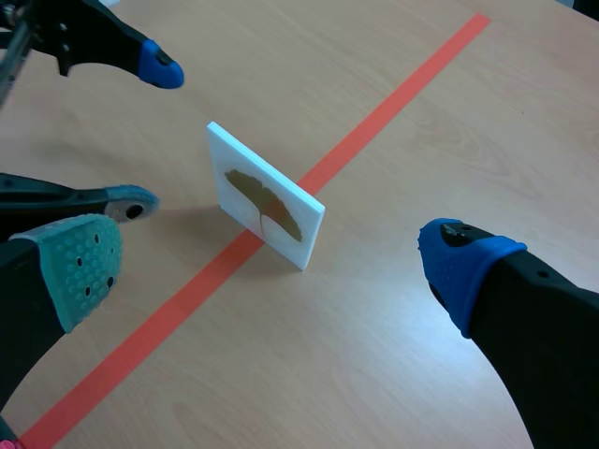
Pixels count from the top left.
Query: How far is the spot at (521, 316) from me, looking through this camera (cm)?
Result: 7.6 cm
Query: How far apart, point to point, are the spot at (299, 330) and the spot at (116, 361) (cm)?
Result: 13.4 cm
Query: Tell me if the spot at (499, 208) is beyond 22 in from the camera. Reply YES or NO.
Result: NO
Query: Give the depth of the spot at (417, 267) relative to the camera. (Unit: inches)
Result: 11.8 in
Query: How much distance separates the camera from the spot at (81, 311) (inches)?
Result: 3.7 in
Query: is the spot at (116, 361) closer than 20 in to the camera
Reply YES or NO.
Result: YES
